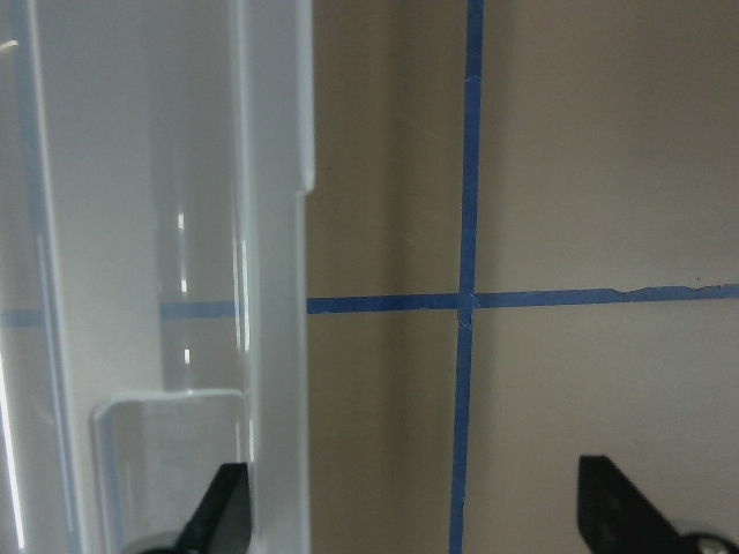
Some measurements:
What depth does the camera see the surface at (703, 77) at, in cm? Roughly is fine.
The surface at (703, 77) lies at roughly 34 centimetres from the camera.

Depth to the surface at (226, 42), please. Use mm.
Along the camera's viewing axis, the surface at (226, 42) is 295 millimetres out.

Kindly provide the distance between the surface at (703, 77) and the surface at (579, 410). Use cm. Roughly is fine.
Straight-line distance, the surface at (703, 77) to the surface at (579, 410): 23 centimetres.

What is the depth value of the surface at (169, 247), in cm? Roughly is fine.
From the viewpoint of this photo, the surface at (169, 247) is 31 centimetres away.

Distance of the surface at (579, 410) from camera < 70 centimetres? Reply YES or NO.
YES

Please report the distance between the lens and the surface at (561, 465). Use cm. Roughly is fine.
Relative to the camera, the surface at (561, 465) sits at a depth of 38 centimetres.

